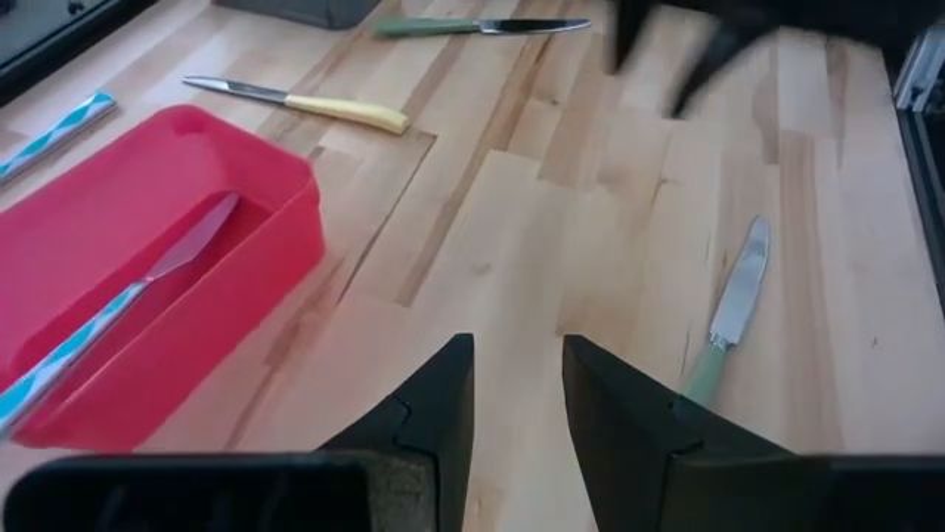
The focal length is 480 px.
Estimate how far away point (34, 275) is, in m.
0.27
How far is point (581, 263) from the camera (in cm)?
31.8
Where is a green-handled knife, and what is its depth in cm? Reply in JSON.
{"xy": [743, 287], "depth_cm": 30.7}
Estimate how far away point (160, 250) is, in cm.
31.9
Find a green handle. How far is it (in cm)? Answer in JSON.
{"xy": [394, 27], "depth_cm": 47.3}
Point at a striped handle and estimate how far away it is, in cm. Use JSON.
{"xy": [77, 346], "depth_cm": 21.6}
